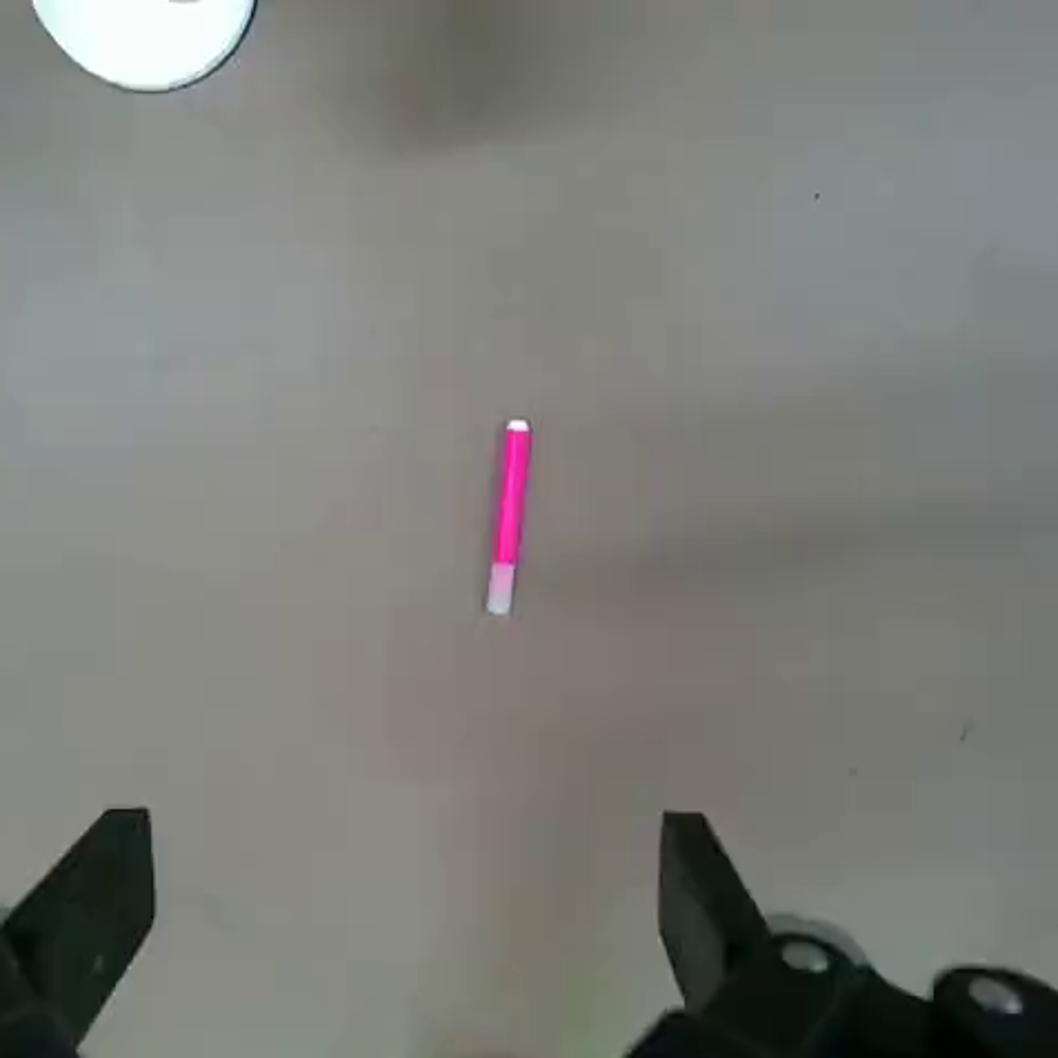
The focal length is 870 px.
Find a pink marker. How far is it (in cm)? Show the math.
Position in the image: (521, 434)
Edge pixels: (499, 615), (520, 420)
Span in pixels = √((520 - 499)² + (615 - 420)²) = 196 px
True span ≈ 13.1 cm
Distance = focal length × true span / span in pixels = 870 × 13.1 / 196 = 58.1 cm
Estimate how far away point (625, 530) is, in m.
0.59
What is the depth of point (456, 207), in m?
0.55
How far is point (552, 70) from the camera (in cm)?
53.4
